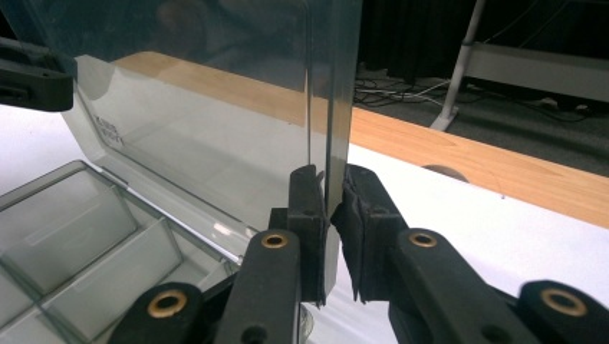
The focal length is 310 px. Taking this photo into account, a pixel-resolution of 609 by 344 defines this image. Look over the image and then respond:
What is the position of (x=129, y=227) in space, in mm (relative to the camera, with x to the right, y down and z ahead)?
(-118, 38, 211)

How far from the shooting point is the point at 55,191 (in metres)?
0.21

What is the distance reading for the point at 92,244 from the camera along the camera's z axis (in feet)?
0.64

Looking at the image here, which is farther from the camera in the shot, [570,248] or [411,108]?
[411,108]

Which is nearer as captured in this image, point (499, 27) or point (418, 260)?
point (418, 260)

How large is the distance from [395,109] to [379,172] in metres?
1.51

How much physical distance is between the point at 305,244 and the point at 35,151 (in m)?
0.34

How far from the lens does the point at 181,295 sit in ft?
0.18

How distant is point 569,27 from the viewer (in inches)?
51.49

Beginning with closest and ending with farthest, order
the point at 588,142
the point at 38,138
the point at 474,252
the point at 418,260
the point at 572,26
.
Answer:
the point at 418,260
the point at 474,252
the point at 38,138
the point at 572,26
the point at 588,142

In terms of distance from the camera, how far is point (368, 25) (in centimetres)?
184.7

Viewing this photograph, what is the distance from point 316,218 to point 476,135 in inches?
64.11

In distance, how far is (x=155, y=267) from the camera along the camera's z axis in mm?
179

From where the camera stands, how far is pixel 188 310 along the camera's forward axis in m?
0.05

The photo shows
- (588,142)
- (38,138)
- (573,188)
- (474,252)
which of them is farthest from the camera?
(588,142)

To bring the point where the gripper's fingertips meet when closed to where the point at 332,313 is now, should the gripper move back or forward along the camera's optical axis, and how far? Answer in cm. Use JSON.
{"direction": "forward", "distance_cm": 6.1}

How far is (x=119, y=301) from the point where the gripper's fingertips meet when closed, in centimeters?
13.7

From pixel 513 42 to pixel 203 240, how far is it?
68.40 inches

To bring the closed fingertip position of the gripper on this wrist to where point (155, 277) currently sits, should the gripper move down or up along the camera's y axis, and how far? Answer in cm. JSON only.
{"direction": "down", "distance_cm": 5.5}

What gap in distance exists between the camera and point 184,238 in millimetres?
176

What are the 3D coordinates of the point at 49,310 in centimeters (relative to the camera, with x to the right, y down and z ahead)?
(-11.1, 6.0, 13.5)

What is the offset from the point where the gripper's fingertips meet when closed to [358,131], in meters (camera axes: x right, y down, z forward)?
(0.052, -0.052, 0.237)

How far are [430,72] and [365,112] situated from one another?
1.72 meters

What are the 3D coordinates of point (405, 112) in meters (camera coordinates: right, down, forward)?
(0.536, -0.314, 1.645)

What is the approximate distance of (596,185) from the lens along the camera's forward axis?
27.4 cm

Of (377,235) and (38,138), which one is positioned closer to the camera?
(377,235)

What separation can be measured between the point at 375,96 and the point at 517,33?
70.4cm
